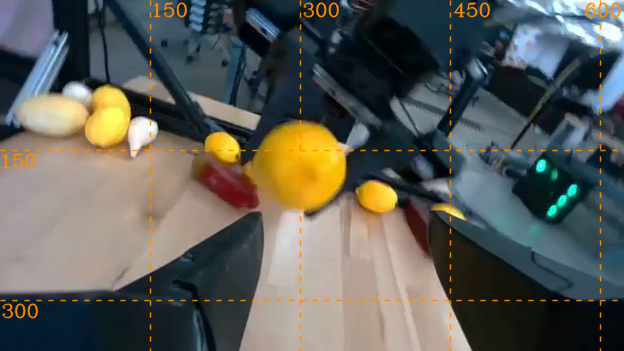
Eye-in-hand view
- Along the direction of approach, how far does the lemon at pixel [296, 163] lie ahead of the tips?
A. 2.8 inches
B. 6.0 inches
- A. 2.8 inches
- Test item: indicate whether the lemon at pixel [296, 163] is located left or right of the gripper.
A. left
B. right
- A. left
